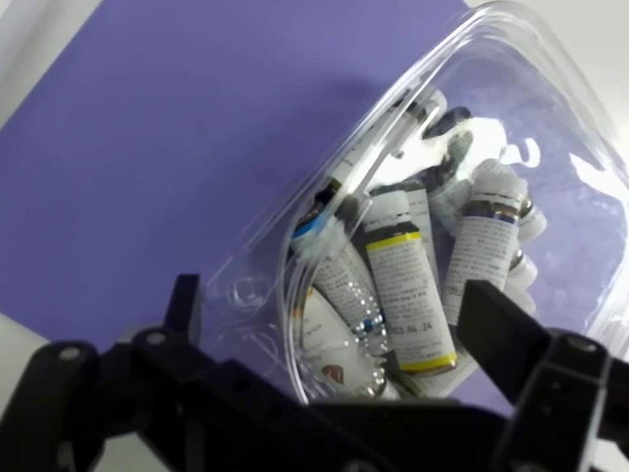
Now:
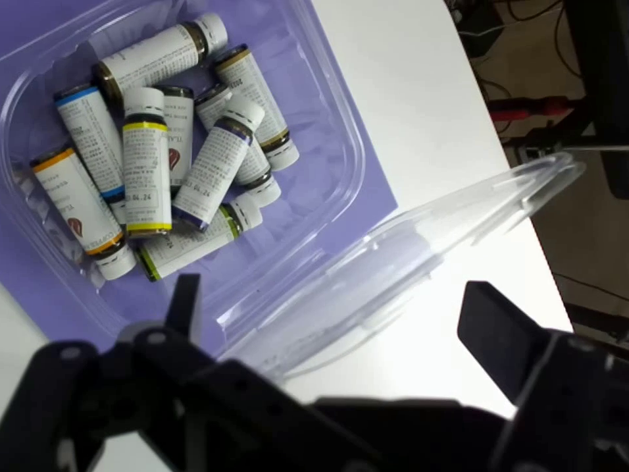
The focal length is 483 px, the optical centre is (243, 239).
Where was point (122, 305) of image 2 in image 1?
hidden
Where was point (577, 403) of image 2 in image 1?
on the gripper
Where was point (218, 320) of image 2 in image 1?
hidden
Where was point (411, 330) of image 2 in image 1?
out of view
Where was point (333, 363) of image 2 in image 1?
out of view
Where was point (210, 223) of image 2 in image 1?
hidden
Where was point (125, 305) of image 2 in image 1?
hidden
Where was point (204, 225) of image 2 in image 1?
hidden
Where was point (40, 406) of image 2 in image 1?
on the gripper
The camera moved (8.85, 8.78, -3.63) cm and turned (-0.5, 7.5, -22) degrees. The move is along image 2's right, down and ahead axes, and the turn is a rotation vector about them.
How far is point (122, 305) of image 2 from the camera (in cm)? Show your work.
In image 1: hidden, so can't triangulate
Estimated depth: about 30.0 cm
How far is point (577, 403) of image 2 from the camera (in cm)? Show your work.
In image 1: it moves with the camera, so can't triangulate
Estimated depth: about 8.8 cm
